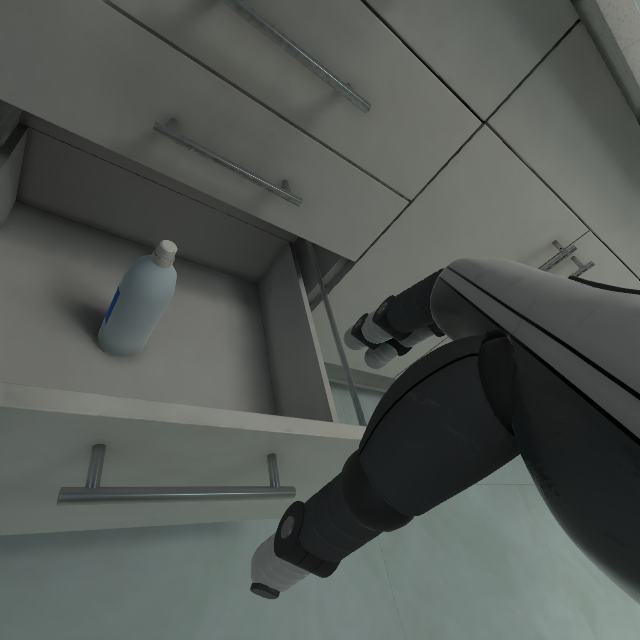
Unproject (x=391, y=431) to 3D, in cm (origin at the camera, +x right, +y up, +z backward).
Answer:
(1.7, -2.7, -8.9)

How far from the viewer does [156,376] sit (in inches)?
23.42

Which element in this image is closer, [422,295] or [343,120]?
[422,295]

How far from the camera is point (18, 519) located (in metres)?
0.380

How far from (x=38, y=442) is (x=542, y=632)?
4.396 feet

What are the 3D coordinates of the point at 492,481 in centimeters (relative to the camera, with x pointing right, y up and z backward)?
(61.7, -57.8, -133.2)

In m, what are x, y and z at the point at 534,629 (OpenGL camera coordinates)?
(0.579, -0.836, -1.005)

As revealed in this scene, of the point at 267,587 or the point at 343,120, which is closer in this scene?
the point at 267,587

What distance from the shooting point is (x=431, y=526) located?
1.015 meters

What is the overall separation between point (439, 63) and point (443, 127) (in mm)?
83

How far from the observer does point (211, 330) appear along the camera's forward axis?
0.726 m

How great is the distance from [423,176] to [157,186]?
1.525 ft

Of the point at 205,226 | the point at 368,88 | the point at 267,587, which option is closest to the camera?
the point at 267,587

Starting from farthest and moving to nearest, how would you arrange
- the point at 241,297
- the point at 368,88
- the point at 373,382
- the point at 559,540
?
the point at 559,540
the point at 373,382
the point at 241,297
the point at 368,88

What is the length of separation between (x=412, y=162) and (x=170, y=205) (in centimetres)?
44.8

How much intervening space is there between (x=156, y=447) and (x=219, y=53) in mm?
411

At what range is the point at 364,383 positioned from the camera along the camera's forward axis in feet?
3.936

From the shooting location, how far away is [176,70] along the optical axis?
0.410m

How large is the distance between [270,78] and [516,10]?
11.71 inches

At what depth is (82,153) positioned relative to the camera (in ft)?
1.990

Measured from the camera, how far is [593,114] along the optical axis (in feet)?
1.831

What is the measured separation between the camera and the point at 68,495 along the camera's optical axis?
26.2 centimetres

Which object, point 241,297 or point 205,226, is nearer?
point 205,226
